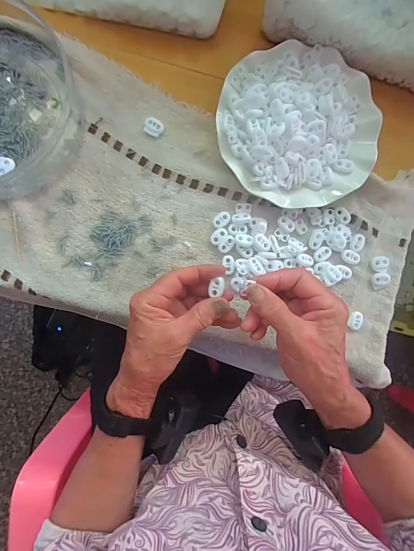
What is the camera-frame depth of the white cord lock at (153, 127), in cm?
33.8
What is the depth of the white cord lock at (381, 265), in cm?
36.0
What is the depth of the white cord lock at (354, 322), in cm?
35.7
